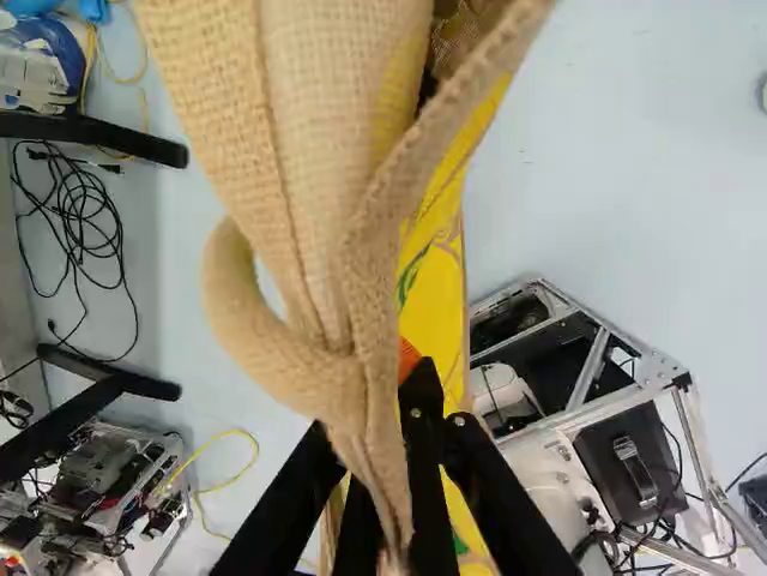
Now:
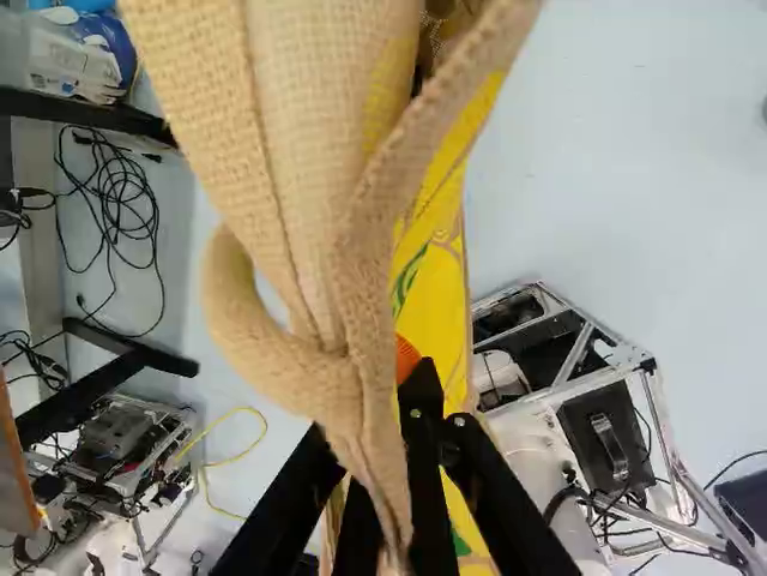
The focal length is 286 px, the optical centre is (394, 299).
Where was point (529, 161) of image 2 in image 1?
[522, 146]
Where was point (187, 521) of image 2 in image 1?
[186, 547]
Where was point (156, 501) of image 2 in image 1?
[146, 532]
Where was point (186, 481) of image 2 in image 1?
[177, 510]
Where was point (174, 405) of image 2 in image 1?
[158, 431]
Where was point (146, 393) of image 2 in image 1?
[127, 419]
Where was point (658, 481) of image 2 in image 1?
[690, 501]
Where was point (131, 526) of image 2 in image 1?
[116, 565]
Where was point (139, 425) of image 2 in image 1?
[121, 455]
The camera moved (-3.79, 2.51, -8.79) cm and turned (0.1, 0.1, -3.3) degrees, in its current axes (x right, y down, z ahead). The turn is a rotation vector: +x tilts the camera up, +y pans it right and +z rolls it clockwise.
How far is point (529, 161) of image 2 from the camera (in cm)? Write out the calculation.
Same point in image 1: (522, 146)
Lens distortion: small
With the camera's turn undone = (522, 146) rotated by (-0.1, -0.1, 3.3) degrees = (530, 154)
Shift in y = 154 − 161 = -7 px, too small to triangulate
Depth ≈ 88.1 cm
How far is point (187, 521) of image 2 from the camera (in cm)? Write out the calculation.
Same point in image 1: (186, 547)
Lens distortion: too large to triangulate
Depth ≈ 165.4 cm
